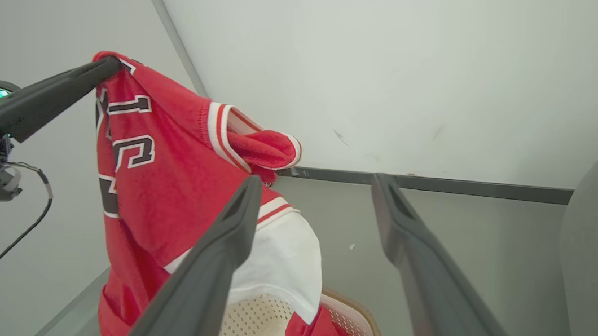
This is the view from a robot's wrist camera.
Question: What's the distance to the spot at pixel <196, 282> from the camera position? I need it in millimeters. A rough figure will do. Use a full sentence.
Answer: The spot at pixel <196, 282> sits 67 mm from the camera.

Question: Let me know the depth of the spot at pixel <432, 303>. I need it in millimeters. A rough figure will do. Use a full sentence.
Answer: The distance from the camera to the spot at pixel <432, 303> is 61 mm.

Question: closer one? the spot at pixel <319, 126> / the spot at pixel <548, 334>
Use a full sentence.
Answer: Comparing how far the spot at pixel <319, 126> and the spot at pixel <548, 334> are from the camera, the nearer is the spot at pixel <548, 334>.

